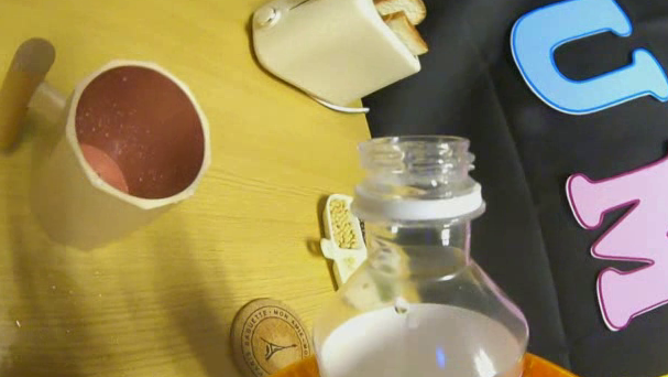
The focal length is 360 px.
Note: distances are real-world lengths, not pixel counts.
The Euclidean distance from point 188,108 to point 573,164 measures 62.1 centimetres.
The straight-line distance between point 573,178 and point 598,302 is 27.7 centimetres.
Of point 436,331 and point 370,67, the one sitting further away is point 370,67.
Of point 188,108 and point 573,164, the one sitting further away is point 573,164.
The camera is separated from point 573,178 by 54.1 centimetres.
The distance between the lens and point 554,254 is 55.0 centimetres.
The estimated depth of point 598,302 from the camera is 49.8 centimetres.
